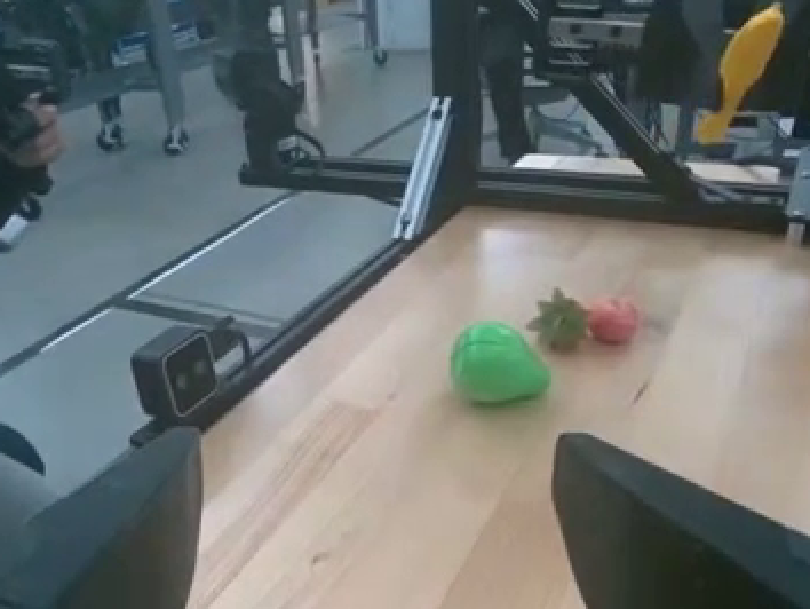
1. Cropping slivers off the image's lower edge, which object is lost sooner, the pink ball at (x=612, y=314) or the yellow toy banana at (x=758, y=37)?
The pink ball
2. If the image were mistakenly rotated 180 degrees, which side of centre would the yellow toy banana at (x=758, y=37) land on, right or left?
Left
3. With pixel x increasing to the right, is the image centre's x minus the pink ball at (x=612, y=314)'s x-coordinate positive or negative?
Negative
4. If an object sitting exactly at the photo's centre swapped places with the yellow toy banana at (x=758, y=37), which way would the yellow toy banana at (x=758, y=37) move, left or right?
Left
